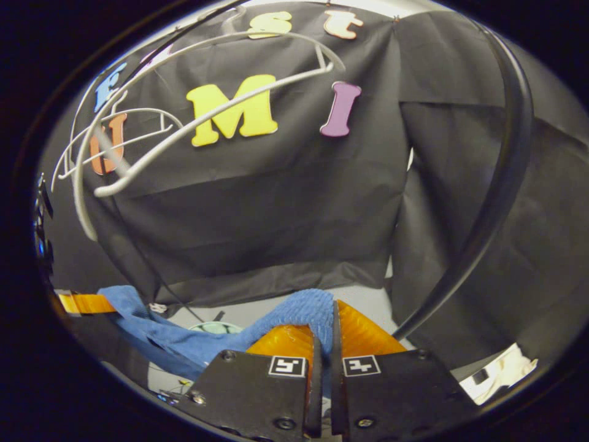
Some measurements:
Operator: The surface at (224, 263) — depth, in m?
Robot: Depth: 1.123 m.
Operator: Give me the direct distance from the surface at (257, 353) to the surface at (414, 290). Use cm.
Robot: I'd say 101.0 cm.
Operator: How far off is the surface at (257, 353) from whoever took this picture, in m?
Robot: About 0.074 m from the camera.
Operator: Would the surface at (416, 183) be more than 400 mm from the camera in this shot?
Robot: yes
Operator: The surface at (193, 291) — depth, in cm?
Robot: 122.2 cm from the camera.
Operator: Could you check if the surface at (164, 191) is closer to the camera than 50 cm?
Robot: no
